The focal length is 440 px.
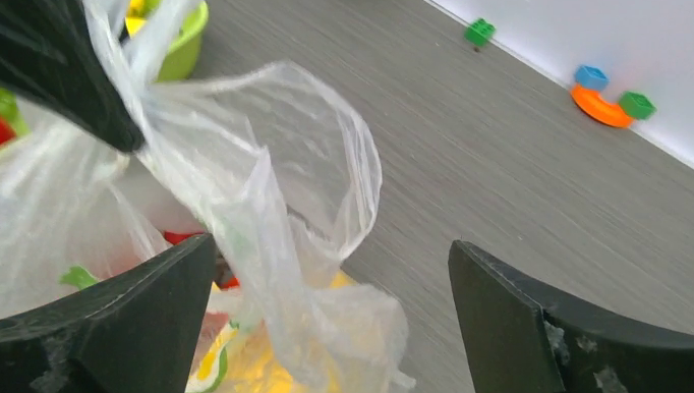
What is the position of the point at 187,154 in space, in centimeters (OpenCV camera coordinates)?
(-6.1, -1.6, 16.5)

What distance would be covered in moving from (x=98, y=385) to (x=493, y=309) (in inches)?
3.44

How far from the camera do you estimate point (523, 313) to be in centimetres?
9.1

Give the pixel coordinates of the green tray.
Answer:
[187,39]

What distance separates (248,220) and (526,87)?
0.579 metres

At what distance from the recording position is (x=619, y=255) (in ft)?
1.653

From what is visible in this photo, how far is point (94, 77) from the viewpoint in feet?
0.478

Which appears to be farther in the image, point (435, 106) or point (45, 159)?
point (435, 106)

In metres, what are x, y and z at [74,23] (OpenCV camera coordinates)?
(-0.087, -0.055, 0.137)

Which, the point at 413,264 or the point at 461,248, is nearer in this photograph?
the point at 461,248

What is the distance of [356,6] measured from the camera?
67.4 centimetres

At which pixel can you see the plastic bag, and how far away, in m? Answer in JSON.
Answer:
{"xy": [238, 176], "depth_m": 0.168}

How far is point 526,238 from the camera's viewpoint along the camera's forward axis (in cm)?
49.7

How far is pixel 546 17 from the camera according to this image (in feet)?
2.057

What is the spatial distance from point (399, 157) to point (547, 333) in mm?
459

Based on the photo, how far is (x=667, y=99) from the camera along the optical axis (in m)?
0.589

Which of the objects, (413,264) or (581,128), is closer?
(413,264)

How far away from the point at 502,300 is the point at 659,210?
1.853 feet

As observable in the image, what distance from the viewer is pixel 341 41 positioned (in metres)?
0.629
